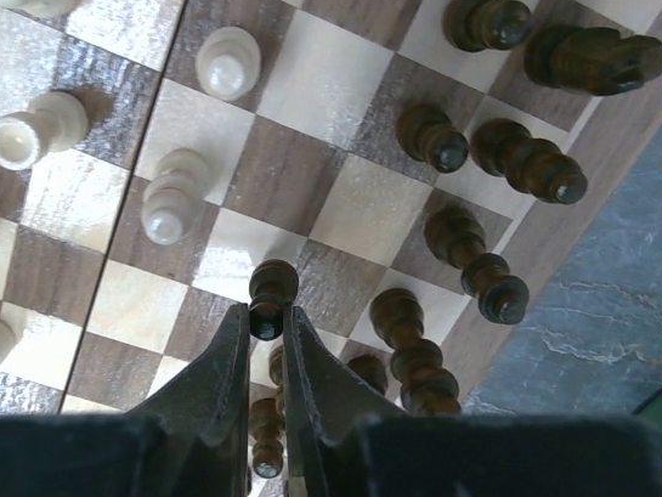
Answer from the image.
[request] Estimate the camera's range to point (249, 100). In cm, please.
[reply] 15.0 cm
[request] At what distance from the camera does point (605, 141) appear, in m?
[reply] 0.170 m
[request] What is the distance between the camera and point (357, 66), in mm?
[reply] 150 mm
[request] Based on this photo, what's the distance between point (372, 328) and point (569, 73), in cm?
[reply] 10.0 cm
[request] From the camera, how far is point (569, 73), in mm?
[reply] 136 mm
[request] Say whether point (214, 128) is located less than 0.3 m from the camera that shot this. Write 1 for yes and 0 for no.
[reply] 1
